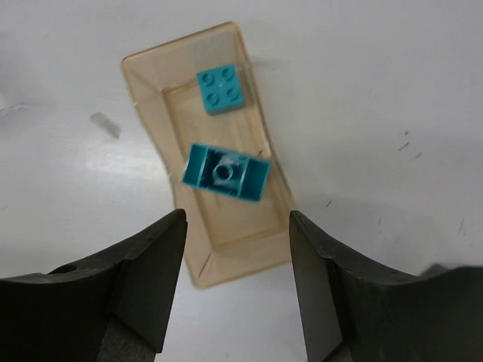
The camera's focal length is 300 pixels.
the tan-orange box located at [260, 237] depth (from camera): 0.255 metres
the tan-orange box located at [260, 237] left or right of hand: right
